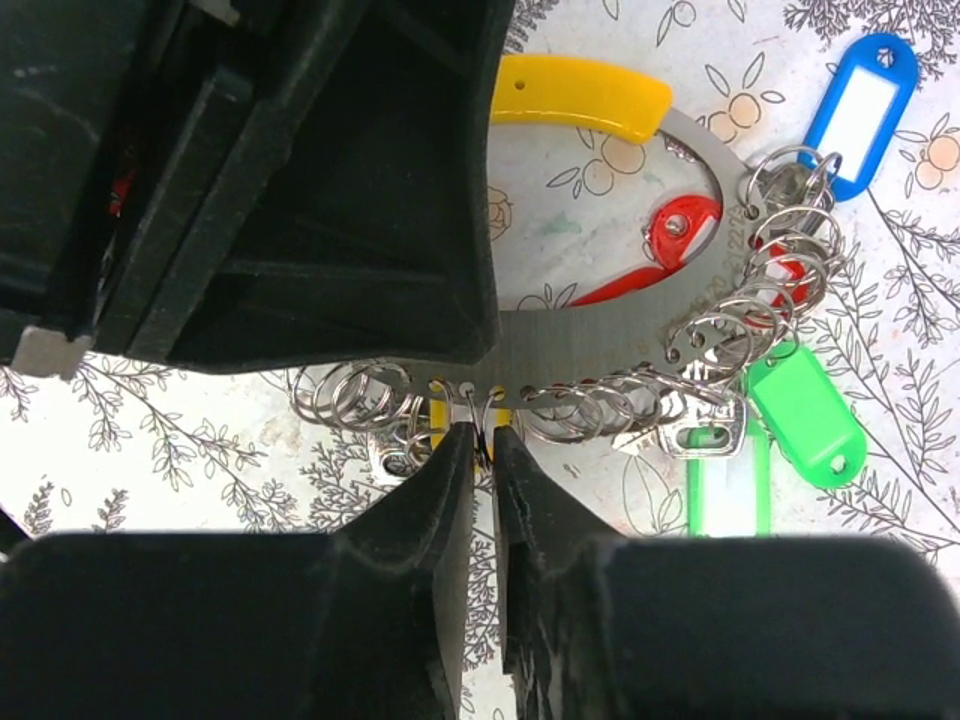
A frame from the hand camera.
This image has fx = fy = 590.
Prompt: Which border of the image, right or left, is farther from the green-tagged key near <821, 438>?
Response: left

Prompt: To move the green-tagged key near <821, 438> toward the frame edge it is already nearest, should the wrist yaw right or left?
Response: left

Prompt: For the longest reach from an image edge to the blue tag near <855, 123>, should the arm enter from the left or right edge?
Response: left

